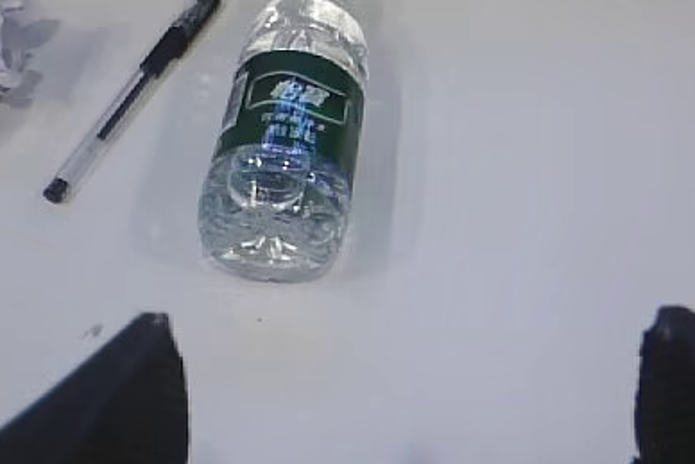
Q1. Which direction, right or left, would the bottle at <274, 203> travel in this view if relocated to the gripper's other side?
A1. right

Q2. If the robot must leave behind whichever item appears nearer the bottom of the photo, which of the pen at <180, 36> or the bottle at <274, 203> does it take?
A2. the pen

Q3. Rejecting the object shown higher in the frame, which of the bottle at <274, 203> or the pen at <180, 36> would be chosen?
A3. the bottle

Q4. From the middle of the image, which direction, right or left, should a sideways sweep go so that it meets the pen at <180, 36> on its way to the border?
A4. left

